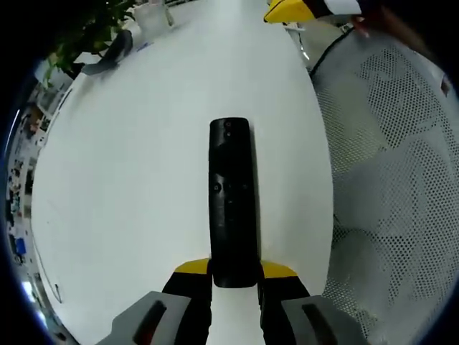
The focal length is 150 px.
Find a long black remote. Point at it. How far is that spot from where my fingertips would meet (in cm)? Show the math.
Where the fingertips would meet: at (234, 242), depth ≈ 12.4 cm
Long black remote: at (234, 261), depth ≈ 10.2 cm
Forward = object depth − fingertip depth = 10.2 − 12.4 = -2.2 cm
Right of the fingertips ≈ 0.1 cm
Down from the fingertips ≈ 0.7 cm
Total distance = √(forward² + right² + down²) = √((-2.2)² + 0.1² + 0.7²) = 2.3 cm
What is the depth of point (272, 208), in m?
0.132
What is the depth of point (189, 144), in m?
0.149
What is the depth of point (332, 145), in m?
0.143
